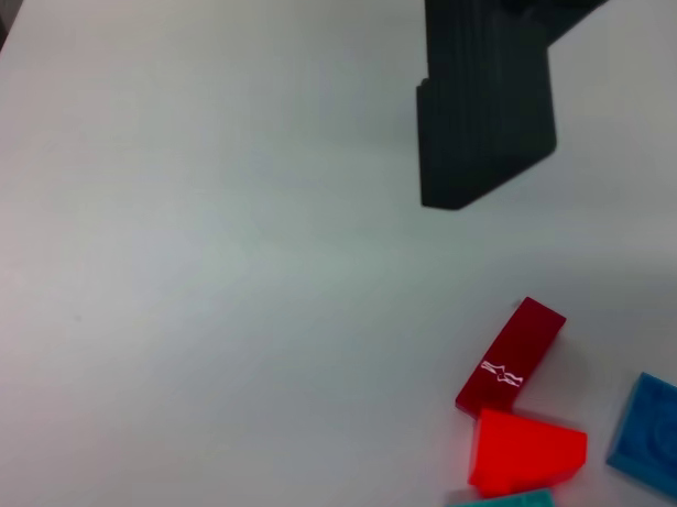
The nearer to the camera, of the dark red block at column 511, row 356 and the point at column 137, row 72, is the dark red block at column 511, row 356.
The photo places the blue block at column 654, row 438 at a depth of 20.2 cm.
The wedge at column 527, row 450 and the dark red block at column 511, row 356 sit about 3.3 cm from each other.
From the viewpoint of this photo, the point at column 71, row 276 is 24.9 cm away.
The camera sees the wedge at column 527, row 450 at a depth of 19.5 cm.
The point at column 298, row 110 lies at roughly 30.6 cm from the camera.
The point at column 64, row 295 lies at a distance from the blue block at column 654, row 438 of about 20.3 cm.
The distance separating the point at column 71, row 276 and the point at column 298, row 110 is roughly 12.3 cm.
